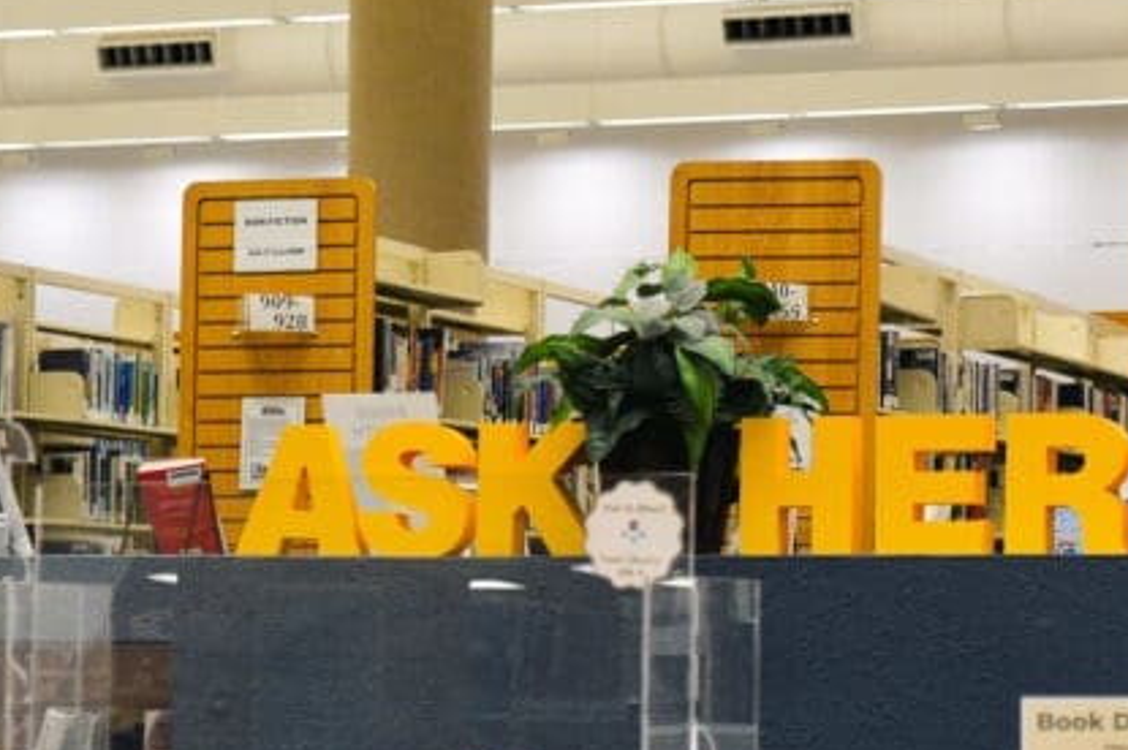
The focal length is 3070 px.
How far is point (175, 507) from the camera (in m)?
5.062
